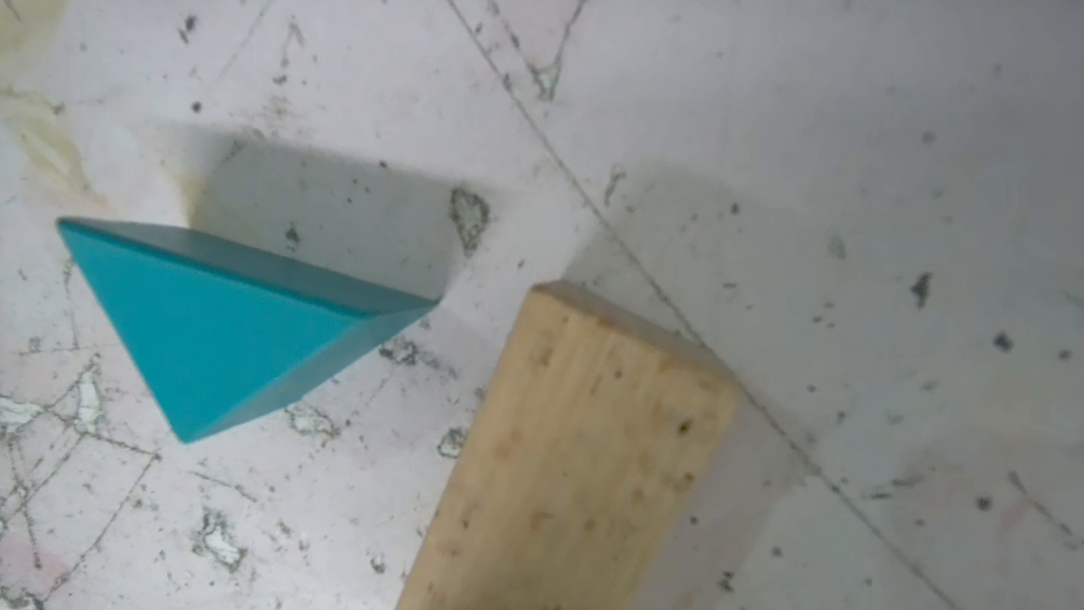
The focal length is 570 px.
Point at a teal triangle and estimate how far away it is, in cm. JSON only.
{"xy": [238, 324], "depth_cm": 8.5}
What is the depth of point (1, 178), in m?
0.13
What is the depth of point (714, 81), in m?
0.09
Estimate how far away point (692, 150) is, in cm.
9.2
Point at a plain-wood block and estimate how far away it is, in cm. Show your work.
Position in the image: (610, 405)
Opposite edges: (453, 469), (647, 566)
Apparent span = √((647 - 453)² + (566 - 469)²) = 217 px
Physical span ≈ 2.9 cm
Distance = focal length · physical span / apparent span = 570 · 2.9 / 217 = 7.6 cm
